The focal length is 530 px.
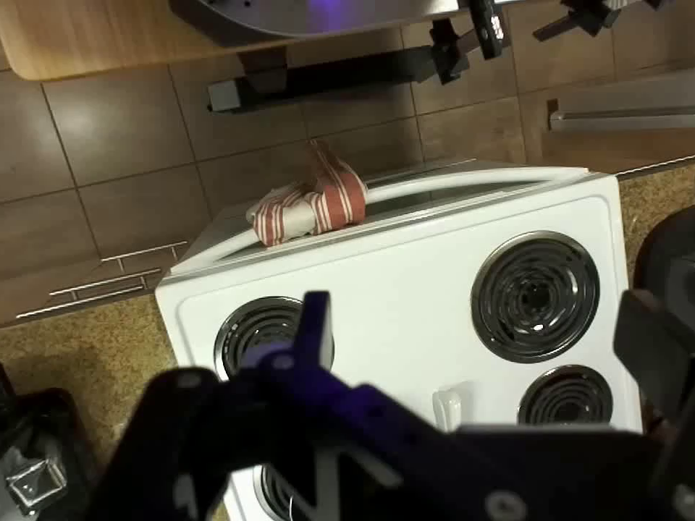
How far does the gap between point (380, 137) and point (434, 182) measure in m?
0.966

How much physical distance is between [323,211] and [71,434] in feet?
1.797

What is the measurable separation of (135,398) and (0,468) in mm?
235

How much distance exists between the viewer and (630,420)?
3.407 ft

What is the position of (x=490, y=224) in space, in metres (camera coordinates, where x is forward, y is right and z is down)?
(0.915, 0.250, -0.063)

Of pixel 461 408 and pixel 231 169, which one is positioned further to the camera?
pixel 231 169

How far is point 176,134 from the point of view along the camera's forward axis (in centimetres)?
181.8

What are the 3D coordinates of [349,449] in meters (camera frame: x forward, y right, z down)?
(0.088, 0.000, 0.031)

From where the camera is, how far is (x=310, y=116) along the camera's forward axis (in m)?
1.860

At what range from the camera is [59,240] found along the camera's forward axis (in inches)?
72.53

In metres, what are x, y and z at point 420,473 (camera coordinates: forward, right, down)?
(0.076, 0.011, 0.031)

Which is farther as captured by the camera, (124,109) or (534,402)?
(124,109)

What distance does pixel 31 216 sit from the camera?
5.968 feet

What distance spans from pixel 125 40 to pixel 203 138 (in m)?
1.379

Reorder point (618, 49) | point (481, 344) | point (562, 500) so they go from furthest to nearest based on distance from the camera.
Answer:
point (618, 49), point (481, 344), point (562, 500)

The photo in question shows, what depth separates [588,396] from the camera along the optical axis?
1.006 m

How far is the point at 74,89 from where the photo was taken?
1754 millimetres

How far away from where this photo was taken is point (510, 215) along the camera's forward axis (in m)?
0.916

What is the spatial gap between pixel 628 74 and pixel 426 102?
0.796 m

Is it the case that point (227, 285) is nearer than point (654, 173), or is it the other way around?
point (227, 285)

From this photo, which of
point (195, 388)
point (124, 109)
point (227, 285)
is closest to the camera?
point (195, 388)

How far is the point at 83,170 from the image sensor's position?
71.15 inches

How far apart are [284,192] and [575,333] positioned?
2.020 ft
